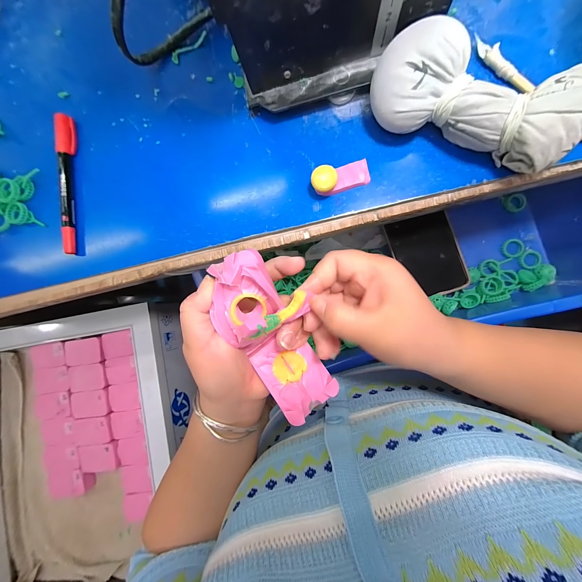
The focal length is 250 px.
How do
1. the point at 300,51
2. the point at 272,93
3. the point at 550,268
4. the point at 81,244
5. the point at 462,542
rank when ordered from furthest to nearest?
the point at 550,268 → the point at 81,244 → the point at 272,93 → the point at 300,51 → the point at 462,542

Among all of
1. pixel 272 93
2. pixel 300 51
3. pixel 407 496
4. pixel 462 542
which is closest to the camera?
pixel 462 542

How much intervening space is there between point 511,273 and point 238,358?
1.147 ft

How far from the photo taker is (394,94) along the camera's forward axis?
0.169 metres

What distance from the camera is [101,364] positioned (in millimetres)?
430

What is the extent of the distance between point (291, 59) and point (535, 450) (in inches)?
12.14

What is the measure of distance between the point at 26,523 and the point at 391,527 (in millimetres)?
725

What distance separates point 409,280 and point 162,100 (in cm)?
28.1

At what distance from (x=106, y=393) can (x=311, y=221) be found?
1.537 feet

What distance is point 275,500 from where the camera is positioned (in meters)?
0.172

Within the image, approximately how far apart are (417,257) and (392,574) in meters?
0.295

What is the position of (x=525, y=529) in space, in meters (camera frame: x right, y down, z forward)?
(0.114, 0.115, 0.119)

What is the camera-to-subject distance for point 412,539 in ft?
0.447

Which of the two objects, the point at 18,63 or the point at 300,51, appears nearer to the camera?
the point at 300,51

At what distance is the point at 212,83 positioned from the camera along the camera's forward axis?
0.231 metres

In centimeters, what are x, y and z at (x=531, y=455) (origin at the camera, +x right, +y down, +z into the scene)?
(14.2, 9.7, 14.5)

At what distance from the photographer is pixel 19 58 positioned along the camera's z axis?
265 mm

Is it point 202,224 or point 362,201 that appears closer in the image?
point 362,201

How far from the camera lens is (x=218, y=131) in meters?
0.229

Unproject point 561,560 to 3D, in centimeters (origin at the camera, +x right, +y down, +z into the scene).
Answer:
(11.9, 11.9, 10.8)

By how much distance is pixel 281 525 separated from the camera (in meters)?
0.159

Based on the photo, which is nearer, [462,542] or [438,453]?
[462,542]

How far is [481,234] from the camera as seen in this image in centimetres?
31.8
